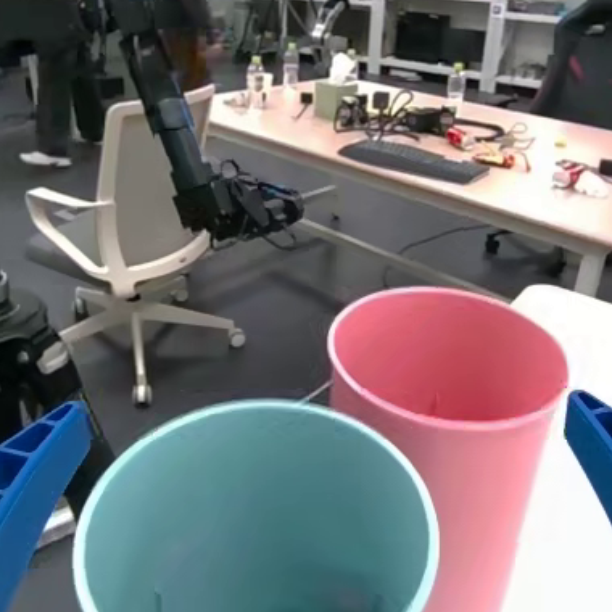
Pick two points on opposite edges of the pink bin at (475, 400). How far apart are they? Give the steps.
Actual size ≈ 21.2 cm
Edges: (417, 289), (512, 569)
Size in pixels = √((512 − 417)² + (569 − 289)²) = 296 px
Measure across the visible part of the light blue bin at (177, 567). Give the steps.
Actual size ≈ 15.0 cm
Edges: (74, 574), (434, 574)
Size in pixels = 434 − 74 = 360 px
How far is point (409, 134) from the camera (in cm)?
217.0
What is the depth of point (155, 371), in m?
2.128
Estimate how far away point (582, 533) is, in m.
0.560
